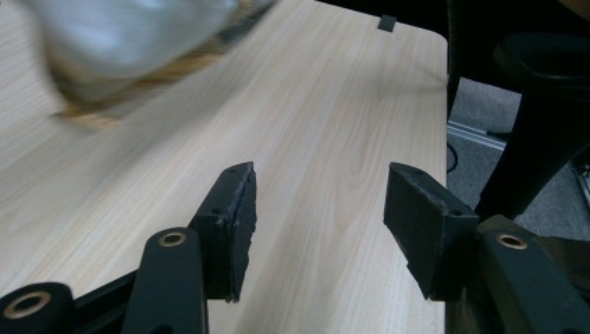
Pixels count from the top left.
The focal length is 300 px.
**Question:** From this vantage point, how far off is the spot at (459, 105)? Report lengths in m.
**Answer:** It's 1.377 m away.

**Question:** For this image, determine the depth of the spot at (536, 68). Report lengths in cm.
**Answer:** Its depth is about 28.6 cm.

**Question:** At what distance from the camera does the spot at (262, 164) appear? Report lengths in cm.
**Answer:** 22.9 cm from the camera.

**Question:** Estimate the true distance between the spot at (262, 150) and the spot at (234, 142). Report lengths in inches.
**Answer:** Around 0.9 in, point to point.

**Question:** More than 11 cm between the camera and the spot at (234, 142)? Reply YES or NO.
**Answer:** YES

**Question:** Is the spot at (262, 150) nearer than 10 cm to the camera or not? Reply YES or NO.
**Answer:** NO

